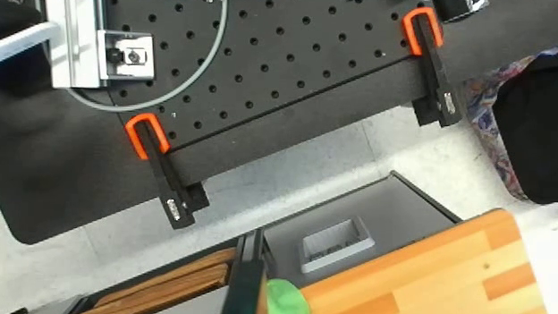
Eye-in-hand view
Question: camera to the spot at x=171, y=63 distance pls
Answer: 618 mm.

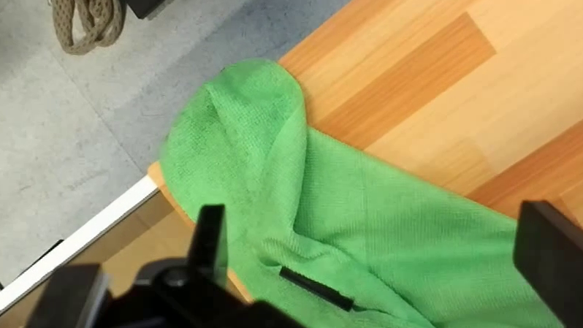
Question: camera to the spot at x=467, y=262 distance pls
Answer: 331 mm.

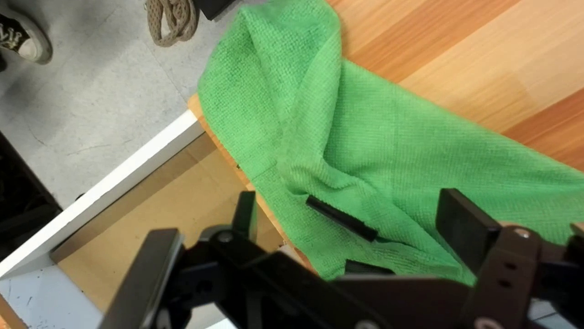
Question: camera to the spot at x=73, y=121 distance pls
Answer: 981 mm.

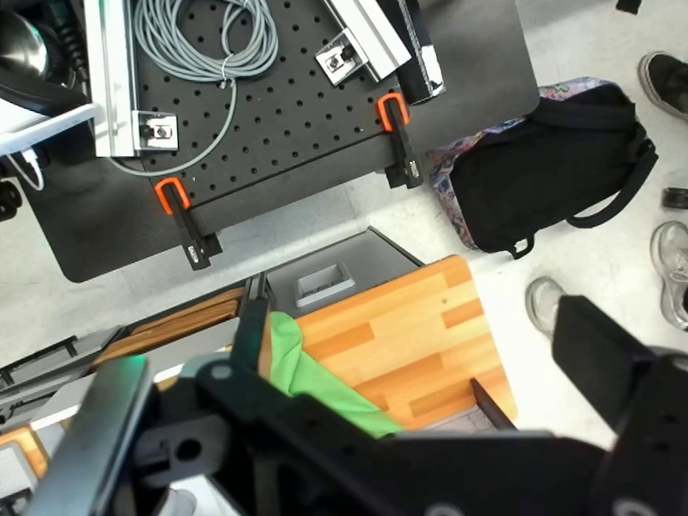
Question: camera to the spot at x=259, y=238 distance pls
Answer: 1359 mm.

